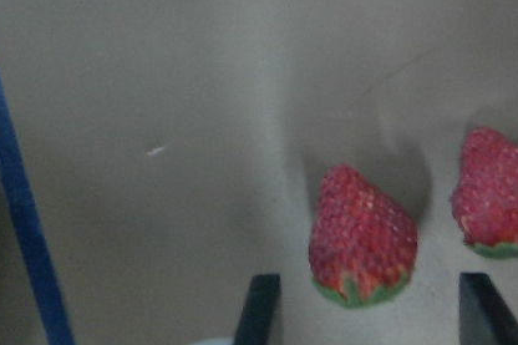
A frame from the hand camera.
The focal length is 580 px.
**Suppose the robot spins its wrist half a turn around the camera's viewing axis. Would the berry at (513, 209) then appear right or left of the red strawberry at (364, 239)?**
Left

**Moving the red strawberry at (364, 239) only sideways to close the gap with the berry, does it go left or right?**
Right

